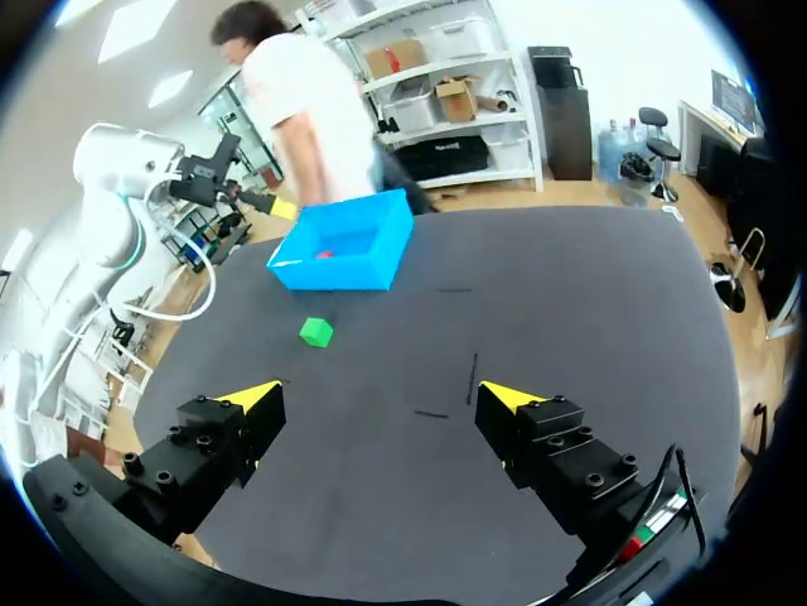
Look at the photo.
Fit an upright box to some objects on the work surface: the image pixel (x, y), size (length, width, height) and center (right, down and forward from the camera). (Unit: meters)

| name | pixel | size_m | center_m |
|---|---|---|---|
| green cube | [315, 332] | [0.033, 0.033, 0.027] | [-0.119, 0.046, 0.361] |

